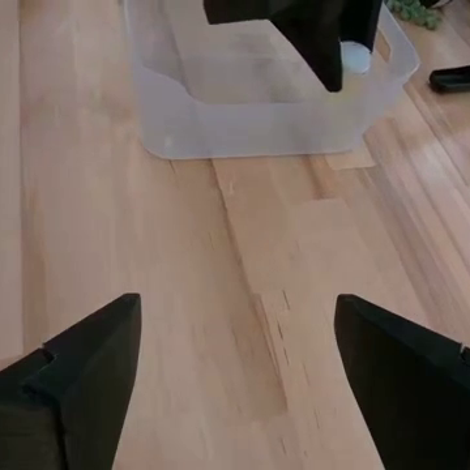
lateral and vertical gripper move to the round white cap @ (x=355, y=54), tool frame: right 10.0cm / up 7.3cm
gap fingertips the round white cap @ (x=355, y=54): 27.0cm
